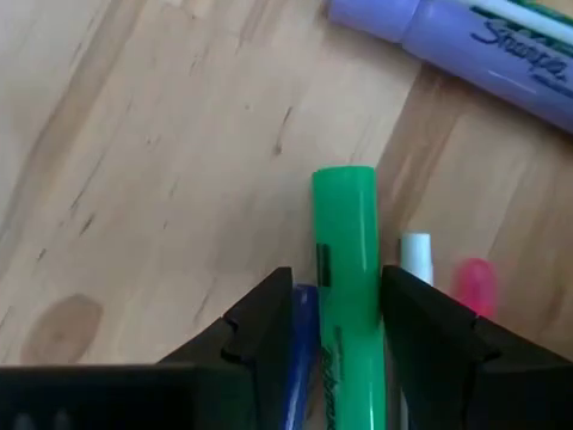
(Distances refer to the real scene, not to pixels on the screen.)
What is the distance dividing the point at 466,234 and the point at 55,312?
121mm

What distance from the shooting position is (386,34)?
108 millimetres

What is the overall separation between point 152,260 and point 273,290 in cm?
4.3

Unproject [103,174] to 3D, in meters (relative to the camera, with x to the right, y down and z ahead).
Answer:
(-0.053, -0.012, 0.114)

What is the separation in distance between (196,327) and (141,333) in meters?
0.016

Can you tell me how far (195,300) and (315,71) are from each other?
7.6 centimetres

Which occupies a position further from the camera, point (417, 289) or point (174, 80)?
point (174, 80)

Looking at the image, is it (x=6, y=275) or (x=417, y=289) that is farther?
(x=6, y=275)

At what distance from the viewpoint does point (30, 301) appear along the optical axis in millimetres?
112

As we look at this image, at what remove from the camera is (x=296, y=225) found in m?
0.113

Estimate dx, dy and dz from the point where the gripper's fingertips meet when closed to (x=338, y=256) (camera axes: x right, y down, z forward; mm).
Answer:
(-4, -9, -18)

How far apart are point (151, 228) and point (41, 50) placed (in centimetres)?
6.1

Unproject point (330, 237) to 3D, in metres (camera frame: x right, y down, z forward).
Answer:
(0.011, 0.005, 0.092)

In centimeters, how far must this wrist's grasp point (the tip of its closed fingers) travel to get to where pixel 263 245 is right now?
2.5

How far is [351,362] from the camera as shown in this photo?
0.292 feet

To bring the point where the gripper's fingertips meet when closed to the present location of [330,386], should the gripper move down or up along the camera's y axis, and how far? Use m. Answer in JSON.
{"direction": "down", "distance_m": 0.022}

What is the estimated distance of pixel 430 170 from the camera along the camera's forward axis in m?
0.114

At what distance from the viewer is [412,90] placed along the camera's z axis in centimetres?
11.5

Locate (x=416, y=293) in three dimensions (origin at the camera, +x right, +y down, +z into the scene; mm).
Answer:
(29, 17, 84)

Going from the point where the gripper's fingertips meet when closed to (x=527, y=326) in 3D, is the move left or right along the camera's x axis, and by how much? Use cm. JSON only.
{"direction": "right", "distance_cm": 5.6}

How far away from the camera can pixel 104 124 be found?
0.377 ft

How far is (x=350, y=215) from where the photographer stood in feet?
0.303

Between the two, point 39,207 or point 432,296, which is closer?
point 432,296

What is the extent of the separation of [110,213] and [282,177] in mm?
50

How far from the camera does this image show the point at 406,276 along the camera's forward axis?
0.310 ft
